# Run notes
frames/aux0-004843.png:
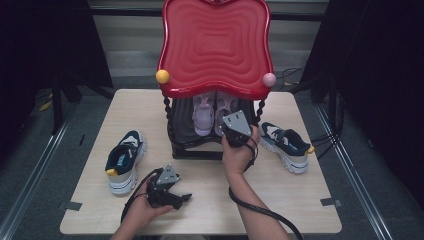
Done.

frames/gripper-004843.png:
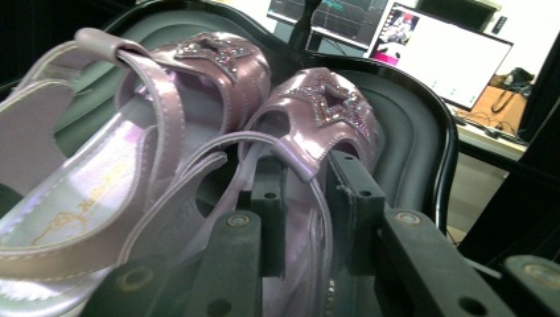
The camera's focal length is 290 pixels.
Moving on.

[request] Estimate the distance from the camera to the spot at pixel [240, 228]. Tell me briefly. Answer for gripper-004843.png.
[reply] Somewhere near 0.068 m.
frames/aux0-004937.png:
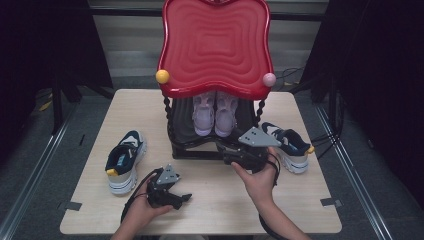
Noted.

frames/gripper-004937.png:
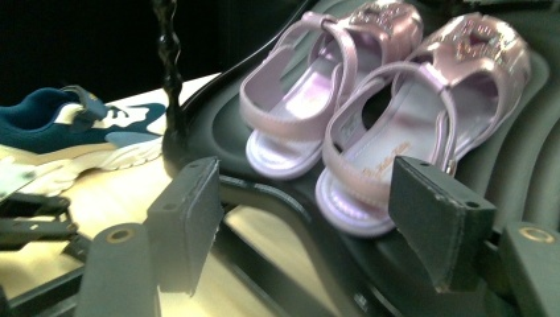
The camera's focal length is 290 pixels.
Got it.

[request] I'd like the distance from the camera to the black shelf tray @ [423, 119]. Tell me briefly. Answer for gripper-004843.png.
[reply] Somewhere near 0.222 m.
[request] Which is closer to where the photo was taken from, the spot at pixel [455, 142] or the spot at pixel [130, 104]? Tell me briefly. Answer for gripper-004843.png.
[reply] Going with the spot at pixel [130, 104].
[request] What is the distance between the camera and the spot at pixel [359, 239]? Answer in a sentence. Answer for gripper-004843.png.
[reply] Its depth is about 0.080 m.
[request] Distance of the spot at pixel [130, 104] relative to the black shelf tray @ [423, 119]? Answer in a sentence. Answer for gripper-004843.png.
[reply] It's about 0.205 m.
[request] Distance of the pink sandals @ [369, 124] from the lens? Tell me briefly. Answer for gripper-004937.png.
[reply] Roughly 0.195 m.
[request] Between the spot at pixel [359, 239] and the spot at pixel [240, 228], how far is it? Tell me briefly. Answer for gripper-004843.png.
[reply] About 0.034 m apart.
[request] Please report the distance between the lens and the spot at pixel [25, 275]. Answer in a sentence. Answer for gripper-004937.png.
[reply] The camera is 0.237 m from the spot at pixel [25, 275].
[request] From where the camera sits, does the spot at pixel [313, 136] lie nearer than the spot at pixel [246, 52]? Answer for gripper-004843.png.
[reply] Yes
